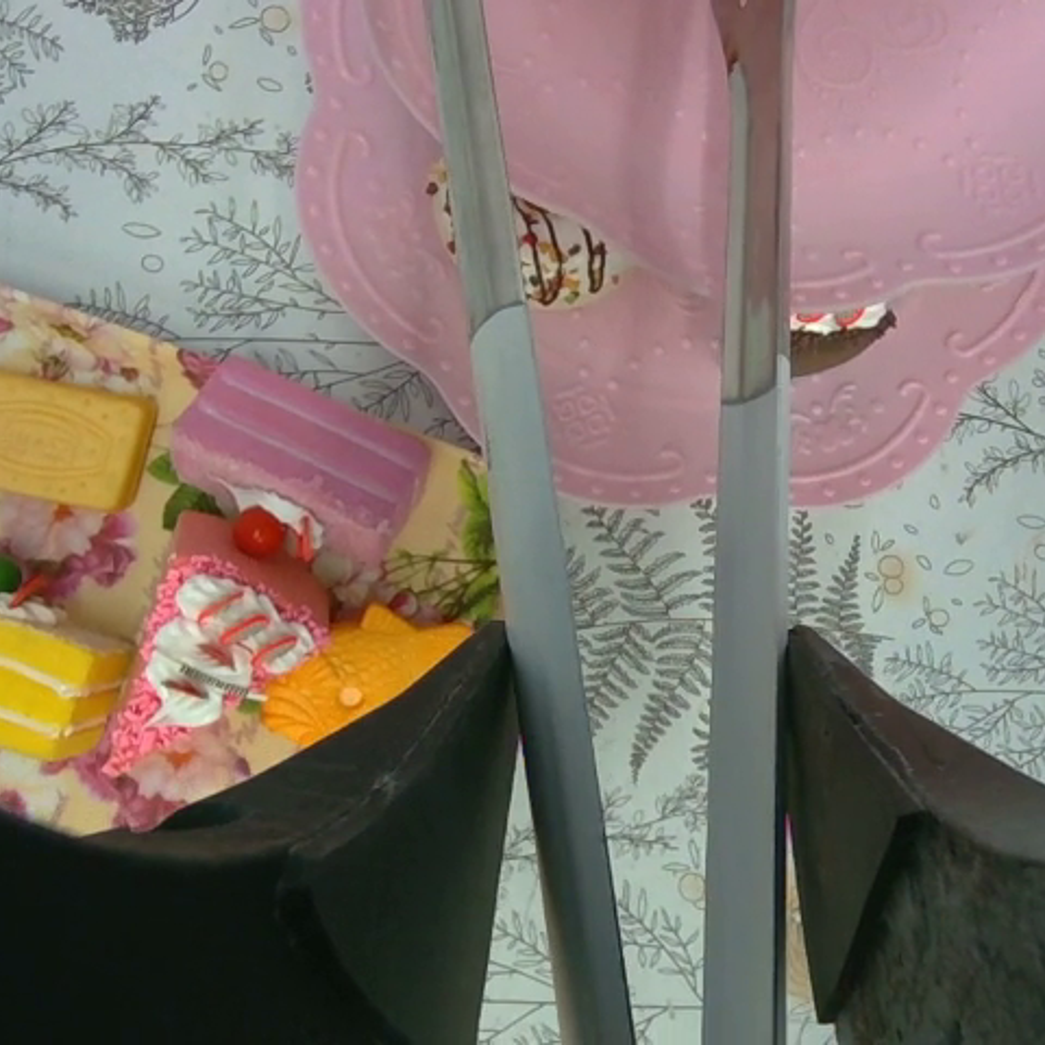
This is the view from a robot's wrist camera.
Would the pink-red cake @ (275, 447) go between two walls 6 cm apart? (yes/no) yes
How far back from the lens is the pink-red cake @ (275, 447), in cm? 26.2 cm
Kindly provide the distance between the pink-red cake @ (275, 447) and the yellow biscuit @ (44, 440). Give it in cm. 7.7 cm
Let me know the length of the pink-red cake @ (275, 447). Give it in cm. 6.7 cm
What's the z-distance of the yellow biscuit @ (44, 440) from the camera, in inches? 10.9 in
